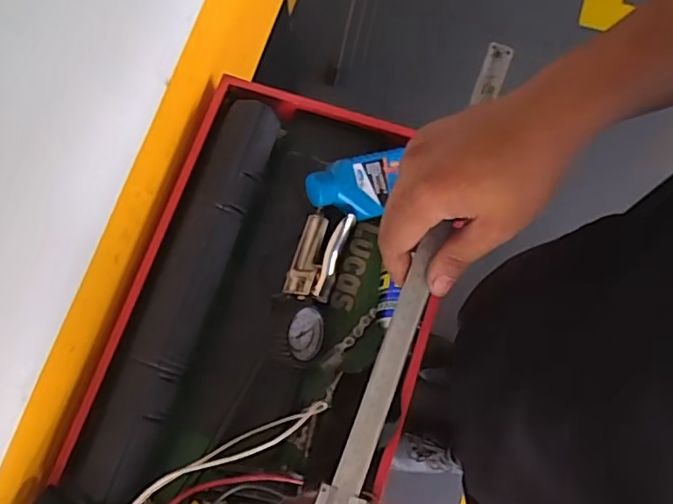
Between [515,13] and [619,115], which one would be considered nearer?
[619,115]

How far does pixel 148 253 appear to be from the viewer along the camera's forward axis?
69.3cm

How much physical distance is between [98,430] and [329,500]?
0.34 m

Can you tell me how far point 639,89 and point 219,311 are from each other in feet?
1.59

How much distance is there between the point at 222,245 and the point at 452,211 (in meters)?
0.39

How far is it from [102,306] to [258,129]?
277mm

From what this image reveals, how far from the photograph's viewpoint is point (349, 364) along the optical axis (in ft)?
2.23

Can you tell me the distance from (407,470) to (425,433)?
11.3cm

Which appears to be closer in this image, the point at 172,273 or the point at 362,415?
the point at 362,415

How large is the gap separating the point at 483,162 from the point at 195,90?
1.559 feet

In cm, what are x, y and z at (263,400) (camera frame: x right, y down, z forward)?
(-8.7, 17.6, 68.4)

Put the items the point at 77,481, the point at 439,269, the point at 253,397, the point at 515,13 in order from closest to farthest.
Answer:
the point at 439,269
the point at 77,481
the point at 253,397
the point at 515,13

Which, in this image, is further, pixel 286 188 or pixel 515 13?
pixel 515 13

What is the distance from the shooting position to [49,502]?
1.897ft

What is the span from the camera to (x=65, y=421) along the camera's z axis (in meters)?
0.60

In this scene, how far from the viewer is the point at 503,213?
1.132 feet

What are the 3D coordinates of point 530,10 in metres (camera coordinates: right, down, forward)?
(0.636, -0.793, 1.923)

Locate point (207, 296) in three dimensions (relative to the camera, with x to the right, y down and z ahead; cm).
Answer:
(-15.0, 5.1, 66.8)

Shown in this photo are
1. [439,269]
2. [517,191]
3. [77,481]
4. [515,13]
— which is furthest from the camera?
[515,13]

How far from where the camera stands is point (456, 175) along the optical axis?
0.34 m

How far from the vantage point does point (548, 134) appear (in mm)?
334

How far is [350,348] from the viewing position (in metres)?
0.69

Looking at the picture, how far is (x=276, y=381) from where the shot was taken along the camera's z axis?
697mm
